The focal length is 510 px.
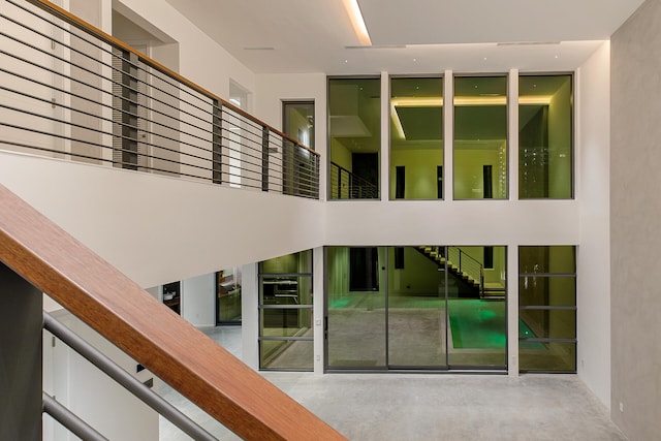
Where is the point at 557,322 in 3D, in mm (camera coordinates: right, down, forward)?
(4680, 2111, 10430)

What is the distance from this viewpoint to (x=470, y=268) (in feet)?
34.8

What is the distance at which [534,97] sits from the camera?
10.7 meters

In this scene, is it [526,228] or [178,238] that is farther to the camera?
[526,228]

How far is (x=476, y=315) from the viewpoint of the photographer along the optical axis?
1078 centimetres

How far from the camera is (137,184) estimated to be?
158 inches

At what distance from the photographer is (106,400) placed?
5.29 meters

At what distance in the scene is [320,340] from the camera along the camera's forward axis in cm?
1066

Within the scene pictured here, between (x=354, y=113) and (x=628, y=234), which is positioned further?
(x=354, y=113)

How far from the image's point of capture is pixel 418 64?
1014cm

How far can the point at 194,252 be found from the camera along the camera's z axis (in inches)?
193

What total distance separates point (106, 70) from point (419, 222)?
6.73 m

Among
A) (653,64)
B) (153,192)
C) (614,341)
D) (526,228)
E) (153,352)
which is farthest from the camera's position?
(526,228)

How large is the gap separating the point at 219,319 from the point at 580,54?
11318mm

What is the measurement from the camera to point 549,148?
10641 mm

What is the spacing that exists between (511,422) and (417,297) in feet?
11.0

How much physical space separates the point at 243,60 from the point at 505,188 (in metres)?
5.97

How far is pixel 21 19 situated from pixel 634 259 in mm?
8235

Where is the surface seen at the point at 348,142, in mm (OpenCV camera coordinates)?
(393, -1707, 10984)

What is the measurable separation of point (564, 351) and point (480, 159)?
14.3 feet

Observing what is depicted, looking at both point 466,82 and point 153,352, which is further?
point 466,82

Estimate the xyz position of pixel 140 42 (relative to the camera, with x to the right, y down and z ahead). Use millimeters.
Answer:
(-2803, -2628, 7473)

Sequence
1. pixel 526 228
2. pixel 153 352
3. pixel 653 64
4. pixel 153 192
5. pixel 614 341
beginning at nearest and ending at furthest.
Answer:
pixel 153 352, pixel 153 192, pixel 653 64, pixel 614 341, pixel 526 228
